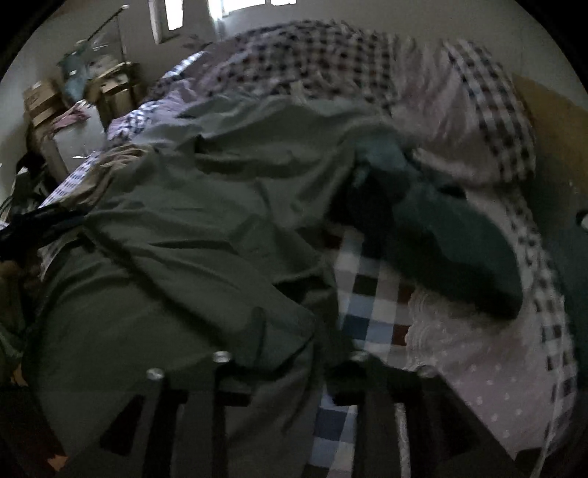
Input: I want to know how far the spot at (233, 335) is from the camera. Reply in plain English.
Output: In this image, the depth of the spot at (233, 335) is roughly 181 mm.
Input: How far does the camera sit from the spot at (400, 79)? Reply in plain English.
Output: The spot at (400, 79) has a depth from the camera of 439 mm.
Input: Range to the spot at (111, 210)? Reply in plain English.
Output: From the lens, the spot at (111, 210) is about 287 mm away.
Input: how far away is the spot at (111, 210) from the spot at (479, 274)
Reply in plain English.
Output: Taking depth into account, the spot at (479, 274) and the spot at (111, 210) are 509 mm apart.
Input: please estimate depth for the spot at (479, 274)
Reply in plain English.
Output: The spot at (479, 274) appears at a camera distance of 164 mm.
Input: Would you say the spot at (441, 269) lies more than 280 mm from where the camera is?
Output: no
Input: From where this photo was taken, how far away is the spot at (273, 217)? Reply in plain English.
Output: As far as I can tell, the spot at (273, 217) is 259 mm from the camera.
